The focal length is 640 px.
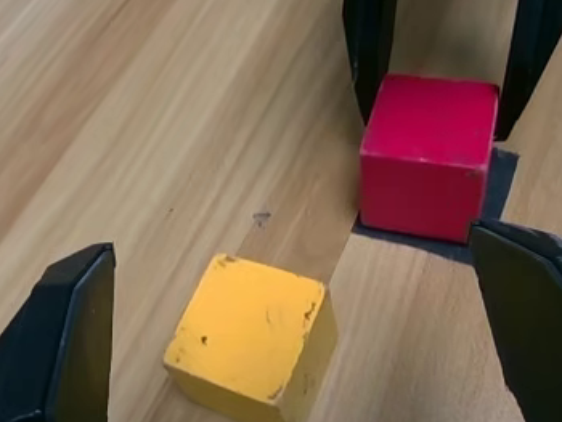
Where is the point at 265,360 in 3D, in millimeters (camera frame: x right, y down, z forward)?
(-4, 41, 172)

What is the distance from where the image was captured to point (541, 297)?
99 mm

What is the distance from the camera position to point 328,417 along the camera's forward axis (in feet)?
0.665

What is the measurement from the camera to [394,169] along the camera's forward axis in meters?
0.214

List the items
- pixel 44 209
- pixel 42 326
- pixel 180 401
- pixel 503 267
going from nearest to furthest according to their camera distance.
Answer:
pixel 42 326 < pixel 503 267 < pixel 180 401 < pixel 44 209

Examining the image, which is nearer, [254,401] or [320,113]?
[254,401]

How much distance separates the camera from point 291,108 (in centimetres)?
27.8

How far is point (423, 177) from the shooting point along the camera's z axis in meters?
0.213

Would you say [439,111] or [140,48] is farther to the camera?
[140,48]

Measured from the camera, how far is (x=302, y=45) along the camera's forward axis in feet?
0.977

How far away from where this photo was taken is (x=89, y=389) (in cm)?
9.2

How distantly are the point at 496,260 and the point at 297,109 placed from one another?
0.173 m

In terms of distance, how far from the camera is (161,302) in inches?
9.12

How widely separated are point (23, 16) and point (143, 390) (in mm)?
222

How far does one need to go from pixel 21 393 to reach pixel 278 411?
0.106 metres

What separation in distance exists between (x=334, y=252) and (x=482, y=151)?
6.2 cm

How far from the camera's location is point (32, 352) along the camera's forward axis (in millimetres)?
80

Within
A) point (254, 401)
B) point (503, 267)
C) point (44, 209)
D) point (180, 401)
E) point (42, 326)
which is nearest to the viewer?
point (42, 326)

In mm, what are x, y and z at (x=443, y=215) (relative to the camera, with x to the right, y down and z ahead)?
(55, 2, 224)

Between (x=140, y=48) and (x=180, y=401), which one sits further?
(x=140, y=48)

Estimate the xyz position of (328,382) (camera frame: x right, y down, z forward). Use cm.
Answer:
(1.5, 5.6, 20.9)

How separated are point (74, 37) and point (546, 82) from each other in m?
0.221
